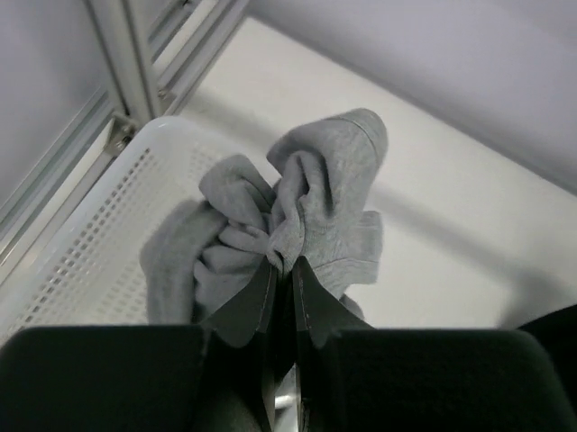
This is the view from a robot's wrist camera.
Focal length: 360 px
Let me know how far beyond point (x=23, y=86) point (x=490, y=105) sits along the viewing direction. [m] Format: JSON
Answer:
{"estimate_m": 0.232}
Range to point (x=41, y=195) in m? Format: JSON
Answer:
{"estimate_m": 0.439}
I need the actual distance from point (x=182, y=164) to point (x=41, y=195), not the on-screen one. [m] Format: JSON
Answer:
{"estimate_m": 0.178}
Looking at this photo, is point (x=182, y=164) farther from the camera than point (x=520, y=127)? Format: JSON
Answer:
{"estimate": false}
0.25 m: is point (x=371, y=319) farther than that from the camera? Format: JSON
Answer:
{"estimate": true}
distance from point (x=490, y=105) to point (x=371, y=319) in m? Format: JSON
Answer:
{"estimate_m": 0.431}
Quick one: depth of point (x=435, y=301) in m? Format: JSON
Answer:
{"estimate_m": 0.541}
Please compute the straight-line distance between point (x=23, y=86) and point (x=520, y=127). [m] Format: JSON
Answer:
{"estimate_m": 0.749}
